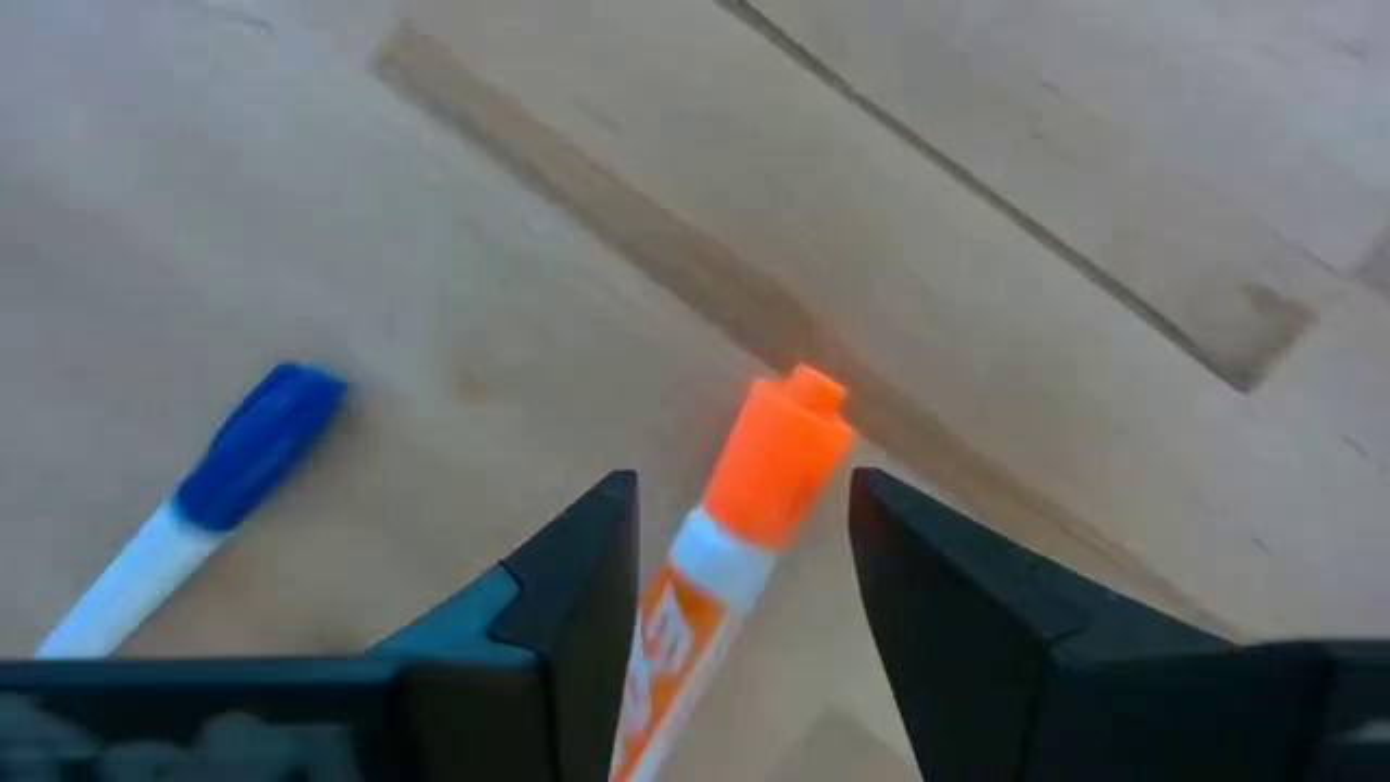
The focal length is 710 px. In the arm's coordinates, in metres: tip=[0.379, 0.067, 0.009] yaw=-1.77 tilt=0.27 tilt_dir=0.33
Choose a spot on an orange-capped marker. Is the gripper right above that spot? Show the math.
Orange-capped marker: pixel (748, 489)
Where the gripper would land: (760, 499)
Error right in the image ≈ -0.002 m
Error up in the image ≈ 0.002 m
Image right, in the arm's axes = (cos(yaw), sin(yaw)) = (cos(-1.77), sin(-1.77)) = (-0.198, -0.980)
Image up, in the arm's axes = (-sin(yaw), cos(yaw)) = (0.980, -0.198)
Move = error right × image right + error up × image up = -0.002 × (-0.198, -0.980) + 0.002 × (0.980, -0.198) = (0.002, 0.002) m
Target = tip + move = (0.379, 0.067) + (0.002, 0.002) = (0.381, 0.069) m
Distance to move = √(0.002² + 0.002²) = 0.003 m
Lined up (within 0.02 m)? 0.003 < 0.02, so yes
